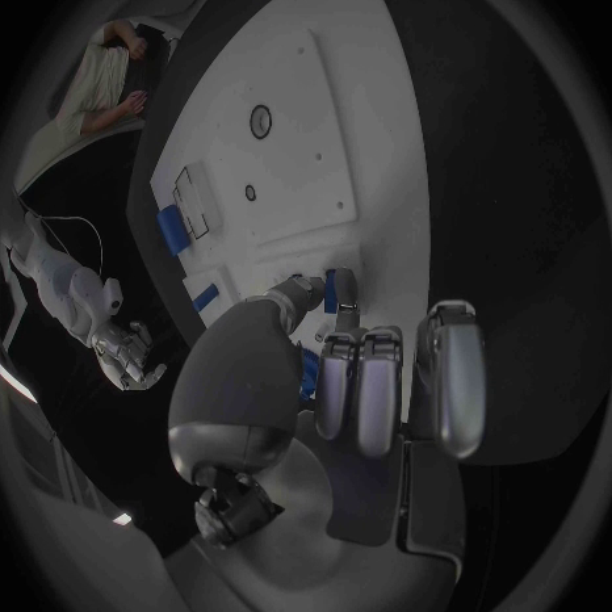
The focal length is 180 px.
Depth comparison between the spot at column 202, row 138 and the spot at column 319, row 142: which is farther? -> The spot at column 202, row 138
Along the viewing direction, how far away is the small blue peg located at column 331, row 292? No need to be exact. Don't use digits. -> One hundred forty millimetres
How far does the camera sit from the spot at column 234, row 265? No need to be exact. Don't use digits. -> Two hundred eighteen millimetres
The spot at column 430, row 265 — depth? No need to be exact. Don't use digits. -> One hundred nine millimetres
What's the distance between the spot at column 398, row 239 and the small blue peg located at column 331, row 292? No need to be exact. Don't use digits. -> Sixty millimetres
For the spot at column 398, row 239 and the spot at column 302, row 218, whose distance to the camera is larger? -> The spot at column 302, row 218
